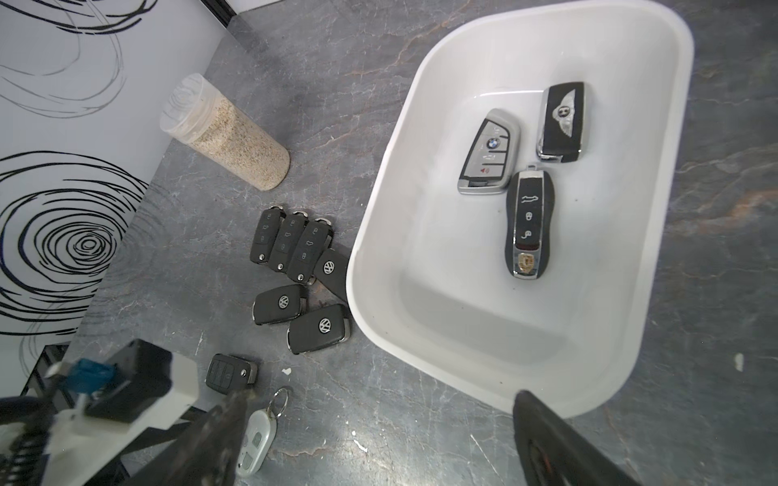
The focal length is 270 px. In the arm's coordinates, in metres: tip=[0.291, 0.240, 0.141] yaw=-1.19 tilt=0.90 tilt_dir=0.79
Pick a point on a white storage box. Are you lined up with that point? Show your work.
White storage box: at (463, 337)
Spot straight below the gripper: (436, 377)
Error right in the image ~ 0.006 m
Error up in the image ~ 0.022 m
Image right, in the arm's axes = (cos(yaw), sin(yaw)) = (cos(-1.19), sin(-1.19)) = (0.372, -0.928)
Image up, in the arm's axes = (-sin(yaw), cos(yaw)) = (0.928, 0.372)
Move = error right * image right + error up * image up = 0.006 * (0.372, -0.928) + 0.022 * (0.928, 0.372) = (0.023, 0.003) m
Target = tip + move = (0.291, 0.240) + (0.023, 0.003) = (0.314, 0.243) m
Length of the move = sqrt(0.023**2 + 0.003**2) = 0.023 m
Lined up (within 0.02 m)? 0.023 >= 0.02, so no
